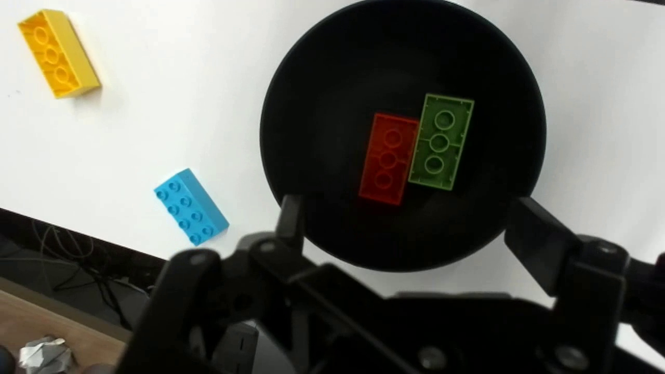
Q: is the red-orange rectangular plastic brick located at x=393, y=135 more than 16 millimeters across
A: yes
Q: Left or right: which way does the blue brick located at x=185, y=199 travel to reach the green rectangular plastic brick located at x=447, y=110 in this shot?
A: right
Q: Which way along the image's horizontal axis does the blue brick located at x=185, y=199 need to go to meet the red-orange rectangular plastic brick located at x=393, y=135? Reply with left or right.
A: right
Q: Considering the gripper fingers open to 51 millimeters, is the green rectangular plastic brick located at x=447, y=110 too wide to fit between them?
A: no
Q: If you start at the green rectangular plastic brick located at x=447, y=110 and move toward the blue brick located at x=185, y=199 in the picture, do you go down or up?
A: down
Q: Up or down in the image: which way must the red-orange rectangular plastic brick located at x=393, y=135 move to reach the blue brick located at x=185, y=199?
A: down
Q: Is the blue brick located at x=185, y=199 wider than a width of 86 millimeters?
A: no
